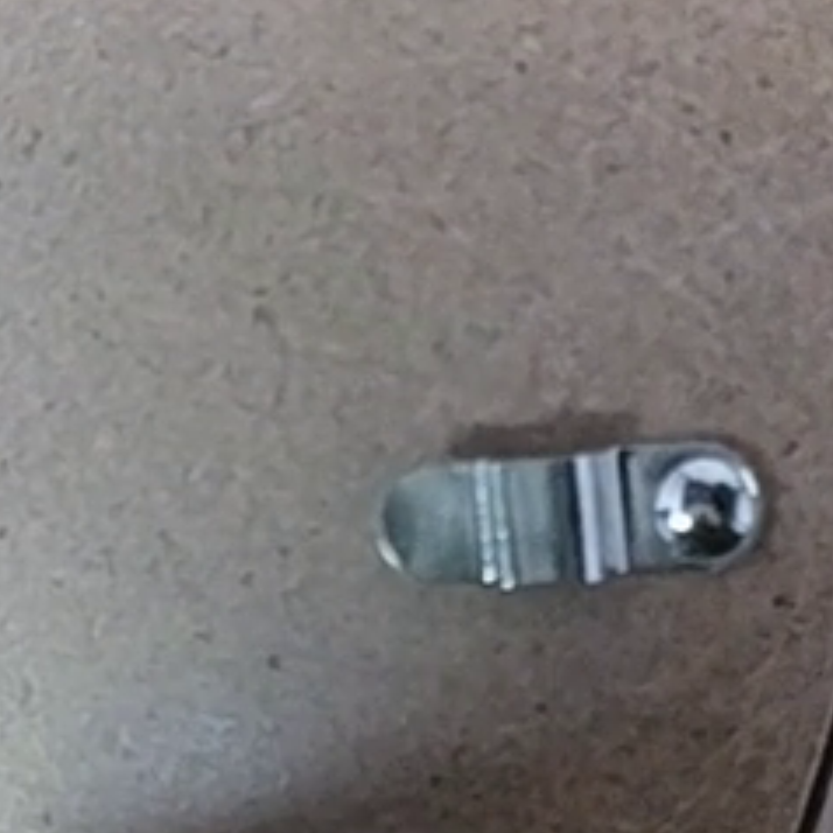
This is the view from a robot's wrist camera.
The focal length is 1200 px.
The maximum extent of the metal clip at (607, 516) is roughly 1.2 in.
